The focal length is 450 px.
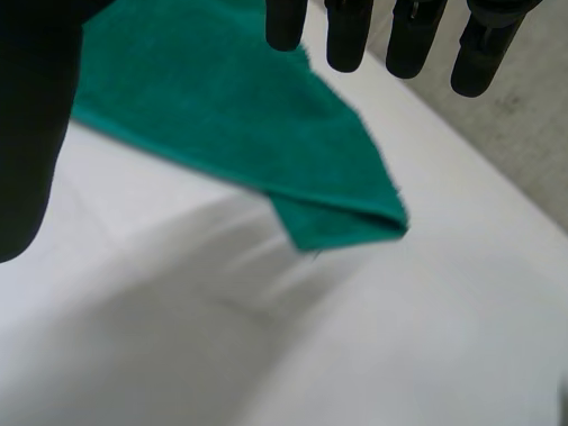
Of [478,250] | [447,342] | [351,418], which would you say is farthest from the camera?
[478,250]

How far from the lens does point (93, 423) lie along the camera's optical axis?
6.42 inches

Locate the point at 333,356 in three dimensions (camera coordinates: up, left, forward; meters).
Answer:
(-0.077, -0.026, 0.236)

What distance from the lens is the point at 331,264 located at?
0.923 feet

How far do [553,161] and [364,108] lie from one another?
0.26 m

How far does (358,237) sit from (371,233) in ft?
0.05

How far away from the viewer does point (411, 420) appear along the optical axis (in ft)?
0.77

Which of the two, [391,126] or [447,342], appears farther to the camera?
[391,126]

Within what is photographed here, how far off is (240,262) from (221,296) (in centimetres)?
2.6

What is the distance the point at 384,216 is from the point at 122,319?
0.694 feet

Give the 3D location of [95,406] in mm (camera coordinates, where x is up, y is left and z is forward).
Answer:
(-76, 74, 167)

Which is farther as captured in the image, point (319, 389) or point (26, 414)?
point (319, 389)

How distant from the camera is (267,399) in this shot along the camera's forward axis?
203 millimetres

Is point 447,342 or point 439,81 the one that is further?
point 439,81

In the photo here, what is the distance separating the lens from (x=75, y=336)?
18.0cm

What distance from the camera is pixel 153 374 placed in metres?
0.18

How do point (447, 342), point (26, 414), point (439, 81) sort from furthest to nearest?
1. point (439, 81)
2. point (447, 342)
3. point (26, 414)

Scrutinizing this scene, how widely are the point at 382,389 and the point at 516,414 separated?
0.11 metres

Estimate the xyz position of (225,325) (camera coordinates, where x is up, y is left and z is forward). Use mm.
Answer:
(-56, 29, 216)

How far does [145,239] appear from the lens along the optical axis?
0.23 meters

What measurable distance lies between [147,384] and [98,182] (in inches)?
4.37

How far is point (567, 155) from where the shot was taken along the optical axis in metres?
0.56

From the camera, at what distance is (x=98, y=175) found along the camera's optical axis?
0.24 m
